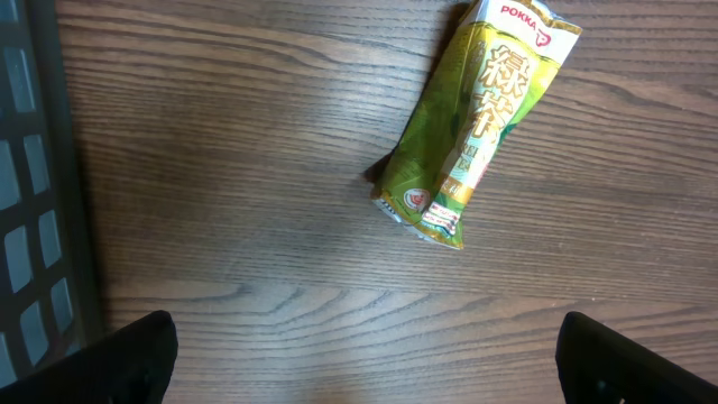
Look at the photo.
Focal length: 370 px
- Do we move right or left to line up with the green foil drink pouch at (514, 39)?
= right
- Would the green foil drink pouch at (514, 39) remain out ahead of the end effector after it moves 80mm forward?
= Yes.
